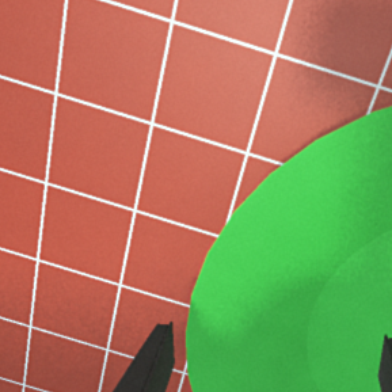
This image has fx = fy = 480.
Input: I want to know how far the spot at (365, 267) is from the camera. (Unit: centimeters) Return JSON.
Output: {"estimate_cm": 13.2}
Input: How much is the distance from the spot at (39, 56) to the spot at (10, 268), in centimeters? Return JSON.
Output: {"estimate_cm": 7.1}
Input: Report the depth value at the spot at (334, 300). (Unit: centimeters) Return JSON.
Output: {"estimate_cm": 13.8}
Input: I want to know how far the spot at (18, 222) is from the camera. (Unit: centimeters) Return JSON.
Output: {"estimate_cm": 15.8}
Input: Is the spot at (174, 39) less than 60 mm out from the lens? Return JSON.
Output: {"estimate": false}
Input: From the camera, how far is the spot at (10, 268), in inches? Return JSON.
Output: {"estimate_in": 6.5}
